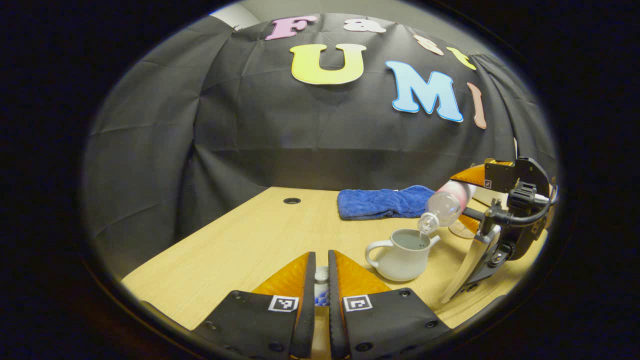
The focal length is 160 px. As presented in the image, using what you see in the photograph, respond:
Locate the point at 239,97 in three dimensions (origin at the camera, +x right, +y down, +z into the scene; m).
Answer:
(-0.357, -0.436, 0.537)

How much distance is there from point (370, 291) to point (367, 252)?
132 millimetres

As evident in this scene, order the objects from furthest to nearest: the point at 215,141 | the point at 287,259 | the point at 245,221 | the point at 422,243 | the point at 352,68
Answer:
the point at 215,141, the point at 352,68, the point at 245,221, the point at 287,259, the point at 422,243

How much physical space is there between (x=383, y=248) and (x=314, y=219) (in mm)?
221

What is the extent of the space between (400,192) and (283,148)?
47.8cm

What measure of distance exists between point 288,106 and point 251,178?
385 mm

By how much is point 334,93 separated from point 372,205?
19.87 inches

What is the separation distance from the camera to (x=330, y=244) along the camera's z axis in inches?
11.41

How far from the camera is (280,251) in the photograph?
0.837 ft

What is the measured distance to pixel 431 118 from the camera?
523 millimetres

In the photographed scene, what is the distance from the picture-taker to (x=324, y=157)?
0.622m

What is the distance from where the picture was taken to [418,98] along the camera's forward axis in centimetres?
50.8

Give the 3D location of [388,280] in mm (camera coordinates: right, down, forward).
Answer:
(101, 163, 184)

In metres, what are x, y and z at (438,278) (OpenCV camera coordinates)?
(0.188, 0.169, 0.160)

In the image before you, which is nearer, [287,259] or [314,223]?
[287,259]

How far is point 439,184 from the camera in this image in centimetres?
59.8

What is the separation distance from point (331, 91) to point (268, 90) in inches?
10.35

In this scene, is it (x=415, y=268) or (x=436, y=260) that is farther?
(x=436, y=260)

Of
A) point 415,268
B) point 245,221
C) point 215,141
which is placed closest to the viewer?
point 415,268

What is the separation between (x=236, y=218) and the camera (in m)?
0.366

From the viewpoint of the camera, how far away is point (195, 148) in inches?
23.19

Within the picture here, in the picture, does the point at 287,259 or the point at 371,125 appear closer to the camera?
the point at 287,259

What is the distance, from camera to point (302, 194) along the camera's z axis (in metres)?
0.611
